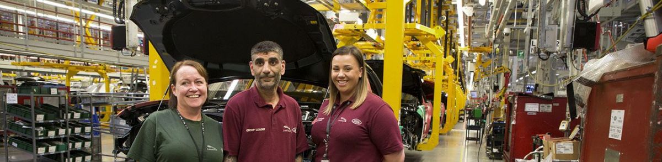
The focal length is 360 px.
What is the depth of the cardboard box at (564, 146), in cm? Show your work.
Endpoints: (543, 146), (580, 149)
Physical size: about 34.3 cm
Apparent size = sqrt((580 - 543)^2 + (149 - 146)^2) = 37 px
Distance = focal length * physical size / apparent size = 360 * 34.3 / 37 = 333.7 cm
